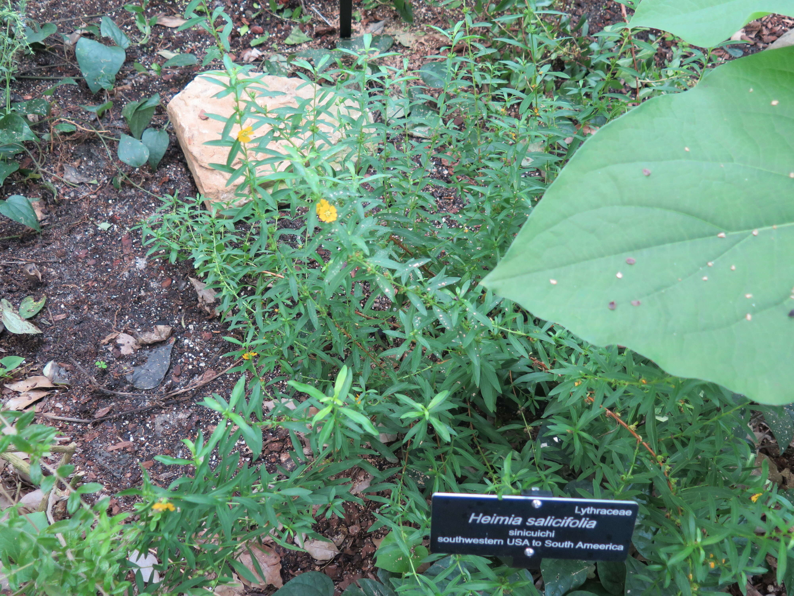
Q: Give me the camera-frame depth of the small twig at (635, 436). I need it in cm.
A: 50.2 centimetres
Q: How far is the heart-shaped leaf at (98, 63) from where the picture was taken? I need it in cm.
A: 85.2 centimetres
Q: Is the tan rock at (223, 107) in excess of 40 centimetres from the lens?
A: yes
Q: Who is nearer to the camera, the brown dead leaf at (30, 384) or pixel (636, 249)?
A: pixel (636, 249)
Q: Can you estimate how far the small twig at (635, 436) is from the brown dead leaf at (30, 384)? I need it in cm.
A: 52.1 centimetres
